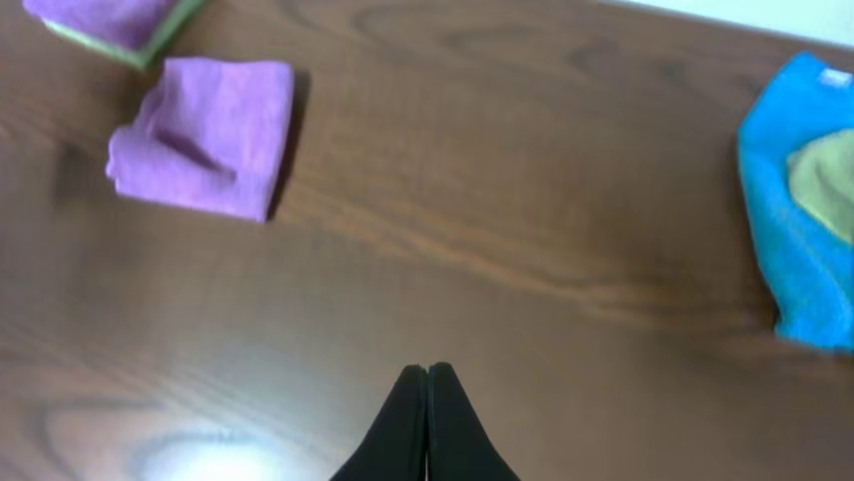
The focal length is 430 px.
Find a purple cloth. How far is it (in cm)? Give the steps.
Location: (196, 154)
Edge pixels: (186, 208), (213, 60)
Apparent span = √((213 − 186)² + (208 − 60)²) = 150 px
Physical span ≈ 14.9 cm
Distance = focal length × physical span / apparent span = 430 × 14.9 / 150 = 42.7 cm
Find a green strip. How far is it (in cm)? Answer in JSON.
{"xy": [135, 58], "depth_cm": 45.2}
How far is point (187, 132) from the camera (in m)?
0.418
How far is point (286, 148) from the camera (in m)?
0.431
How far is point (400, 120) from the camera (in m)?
0.438
